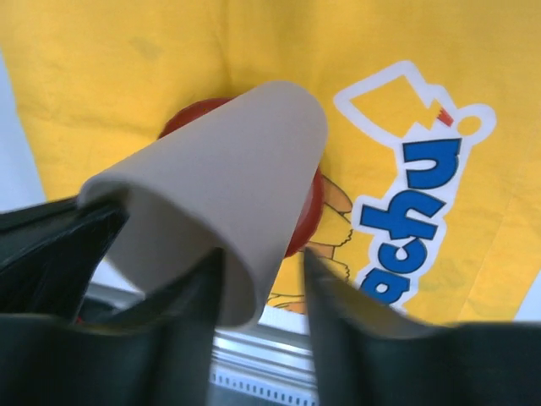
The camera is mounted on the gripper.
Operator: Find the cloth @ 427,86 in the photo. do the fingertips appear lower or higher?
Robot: Lower.
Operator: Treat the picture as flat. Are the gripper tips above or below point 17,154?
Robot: Below.
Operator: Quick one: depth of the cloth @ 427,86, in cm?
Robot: Roughly 24.8 centimetres.
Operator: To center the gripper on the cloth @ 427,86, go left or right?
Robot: Right.
